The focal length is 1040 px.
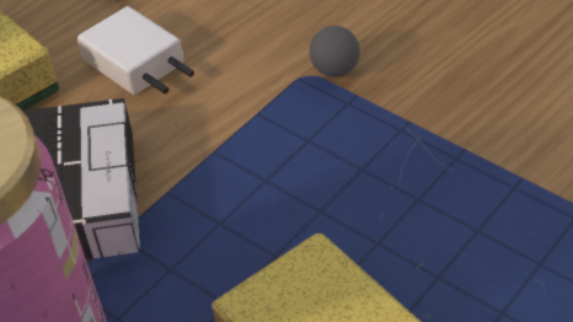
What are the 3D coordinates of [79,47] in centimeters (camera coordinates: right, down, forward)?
(-12.0, -6.6, 62.5)

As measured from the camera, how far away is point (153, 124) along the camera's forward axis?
59.4 centimetres

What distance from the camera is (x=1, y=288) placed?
391 mm

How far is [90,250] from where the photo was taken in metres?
0.524

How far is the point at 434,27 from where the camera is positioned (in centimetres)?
63.9

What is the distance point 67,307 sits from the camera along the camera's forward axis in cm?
42.6

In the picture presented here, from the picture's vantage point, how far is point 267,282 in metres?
0.479

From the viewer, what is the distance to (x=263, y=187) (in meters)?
0.556

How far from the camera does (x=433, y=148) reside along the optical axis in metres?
0.569

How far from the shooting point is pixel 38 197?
0.392 meters
